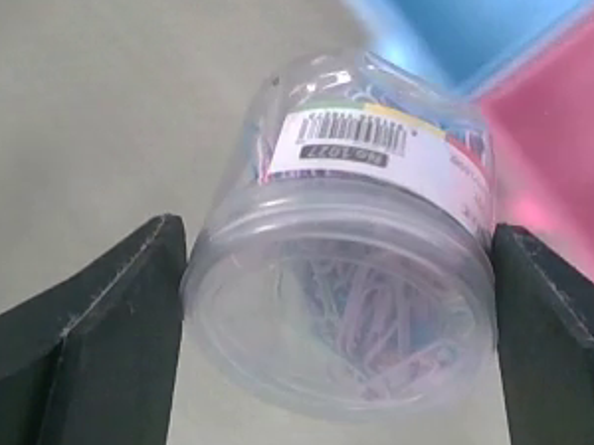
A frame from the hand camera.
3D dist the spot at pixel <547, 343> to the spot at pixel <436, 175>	4.6 cm
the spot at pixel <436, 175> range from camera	14.0 cm
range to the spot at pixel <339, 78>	15.2 cm
